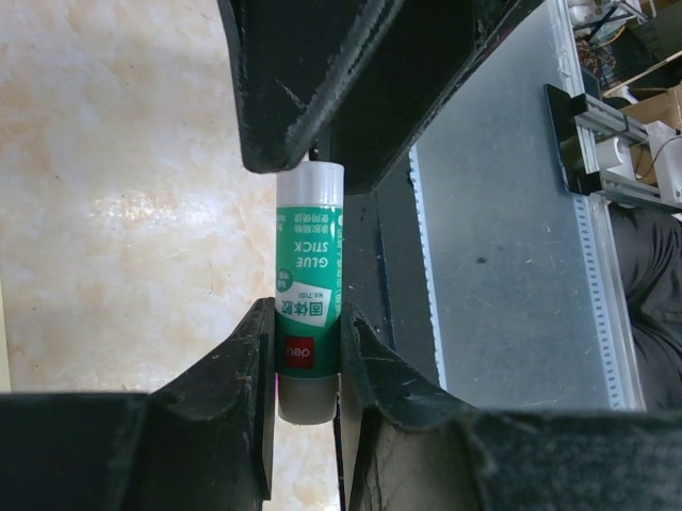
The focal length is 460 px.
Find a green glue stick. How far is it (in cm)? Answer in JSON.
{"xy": [310, 185], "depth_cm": 12.5}
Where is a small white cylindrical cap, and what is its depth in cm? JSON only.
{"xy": [307, 394], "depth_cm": 12.7}
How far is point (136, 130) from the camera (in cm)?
29.5
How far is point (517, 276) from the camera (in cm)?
53.2
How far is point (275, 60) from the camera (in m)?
0.094
